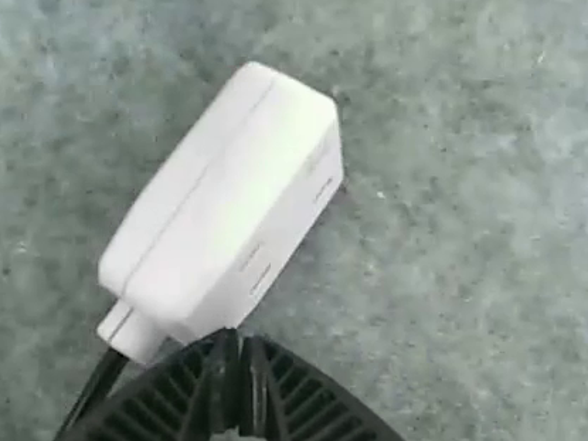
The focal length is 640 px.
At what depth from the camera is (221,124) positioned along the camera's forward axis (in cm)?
12.2

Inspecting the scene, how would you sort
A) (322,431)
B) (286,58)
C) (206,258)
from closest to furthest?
(322,431) < (206,258) < (286,58)

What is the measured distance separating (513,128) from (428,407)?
7.0 centimetres

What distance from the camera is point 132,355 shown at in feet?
0.416

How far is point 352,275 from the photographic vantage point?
147 mm

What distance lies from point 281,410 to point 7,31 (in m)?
0.097

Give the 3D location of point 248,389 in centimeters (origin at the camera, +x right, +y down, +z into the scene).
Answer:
(-0.8, 3.1, 11.6)

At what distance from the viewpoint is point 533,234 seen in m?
0.158

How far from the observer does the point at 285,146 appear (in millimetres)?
122

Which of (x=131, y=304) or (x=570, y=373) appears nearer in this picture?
(x=131, y=304)

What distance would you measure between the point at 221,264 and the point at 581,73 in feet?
0.346

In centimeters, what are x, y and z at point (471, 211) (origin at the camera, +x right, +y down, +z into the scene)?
(4.2, -0.2, 15.5)

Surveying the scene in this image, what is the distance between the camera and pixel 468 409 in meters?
0.150

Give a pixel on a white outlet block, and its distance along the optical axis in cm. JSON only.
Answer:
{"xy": [221, 207], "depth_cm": 12.0}

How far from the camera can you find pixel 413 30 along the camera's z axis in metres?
0.156

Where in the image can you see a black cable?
(102,384)

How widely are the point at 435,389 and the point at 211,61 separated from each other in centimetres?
9.0

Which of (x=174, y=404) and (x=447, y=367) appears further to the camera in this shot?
(x=447, y=367)

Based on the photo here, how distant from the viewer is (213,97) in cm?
14.4
